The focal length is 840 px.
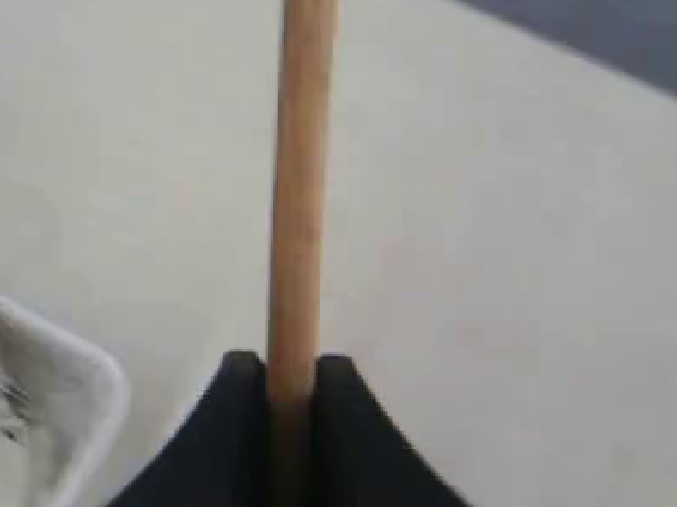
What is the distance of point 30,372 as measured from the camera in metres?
0.319

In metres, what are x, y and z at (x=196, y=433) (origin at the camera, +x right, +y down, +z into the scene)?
(-0.015, 0.019, 0.092)

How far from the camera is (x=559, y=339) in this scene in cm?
43.3

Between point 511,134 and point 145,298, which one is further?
point 511,134

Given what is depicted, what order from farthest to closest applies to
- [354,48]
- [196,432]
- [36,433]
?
[354,48], [36,433], [196,432]

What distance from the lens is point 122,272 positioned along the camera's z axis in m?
0.386

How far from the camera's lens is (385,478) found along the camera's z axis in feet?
0.278

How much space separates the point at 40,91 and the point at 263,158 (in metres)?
0.113

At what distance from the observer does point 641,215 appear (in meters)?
0.461

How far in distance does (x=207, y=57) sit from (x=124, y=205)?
3.48 inches

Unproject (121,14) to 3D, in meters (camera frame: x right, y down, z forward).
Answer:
(-0.109, -0.120, 0.414)

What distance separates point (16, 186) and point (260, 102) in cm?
12.6

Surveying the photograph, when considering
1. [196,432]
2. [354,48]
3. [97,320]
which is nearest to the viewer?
[196,432]

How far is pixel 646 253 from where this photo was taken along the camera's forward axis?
0.456 metres

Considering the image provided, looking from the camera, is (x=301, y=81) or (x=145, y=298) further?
(x=145, y=298)

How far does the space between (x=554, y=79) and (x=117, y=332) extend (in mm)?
267

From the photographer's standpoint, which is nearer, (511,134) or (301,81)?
(301,81)

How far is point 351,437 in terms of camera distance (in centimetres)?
9.3

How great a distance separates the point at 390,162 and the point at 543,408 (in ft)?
0.458

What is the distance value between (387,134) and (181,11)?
123 mm

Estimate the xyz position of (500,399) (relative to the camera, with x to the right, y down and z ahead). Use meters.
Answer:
(0.077, 0.069, 0.418)

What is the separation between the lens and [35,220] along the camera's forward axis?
0.381 meters

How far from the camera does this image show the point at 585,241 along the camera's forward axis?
0.449 meters
